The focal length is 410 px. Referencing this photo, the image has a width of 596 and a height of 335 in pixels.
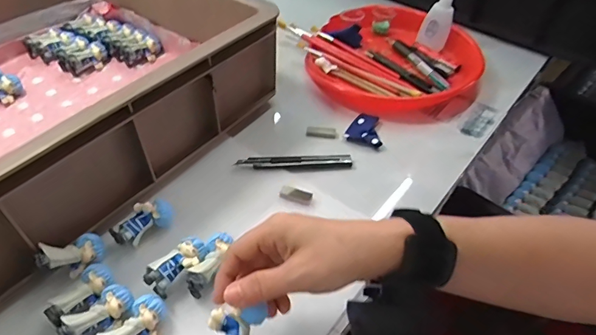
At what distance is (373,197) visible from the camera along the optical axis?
46.7cm

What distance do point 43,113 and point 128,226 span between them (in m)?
0.26

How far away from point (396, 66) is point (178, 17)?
1.039 ft

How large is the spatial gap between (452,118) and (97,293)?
47.7cm

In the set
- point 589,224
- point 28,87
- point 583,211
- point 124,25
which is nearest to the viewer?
point 589,224

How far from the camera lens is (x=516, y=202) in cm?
74.6

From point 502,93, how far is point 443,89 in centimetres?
8.9

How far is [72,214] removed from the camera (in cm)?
38.7

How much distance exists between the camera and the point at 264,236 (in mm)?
282

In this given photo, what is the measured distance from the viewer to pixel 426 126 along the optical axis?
0.55 meters

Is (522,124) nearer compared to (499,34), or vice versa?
(499,34)

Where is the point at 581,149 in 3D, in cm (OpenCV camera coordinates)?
(53.7, -2.9, 84.9)

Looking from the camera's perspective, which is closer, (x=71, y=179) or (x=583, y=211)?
(x=71, y=179)

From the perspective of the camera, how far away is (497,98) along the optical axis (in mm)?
599

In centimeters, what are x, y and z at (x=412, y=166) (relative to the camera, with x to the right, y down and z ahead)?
(13.1, 0.1, 49.5)

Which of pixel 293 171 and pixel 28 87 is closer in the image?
pixel 293 171

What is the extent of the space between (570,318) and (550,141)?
24.95 inches

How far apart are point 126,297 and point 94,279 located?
3.4cm

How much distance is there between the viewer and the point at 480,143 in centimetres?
54.6

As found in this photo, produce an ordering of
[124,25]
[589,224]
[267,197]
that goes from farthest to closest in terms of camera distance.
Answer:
1. [124,25]
2. [267,197]
3. [589,224]

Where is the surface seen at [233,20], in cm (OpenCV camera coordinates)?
(-8.3, -18.2, 52.4)

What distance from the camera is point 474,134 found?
55.1 centimetres

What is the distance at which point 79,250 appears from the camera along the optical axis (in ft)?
1.15
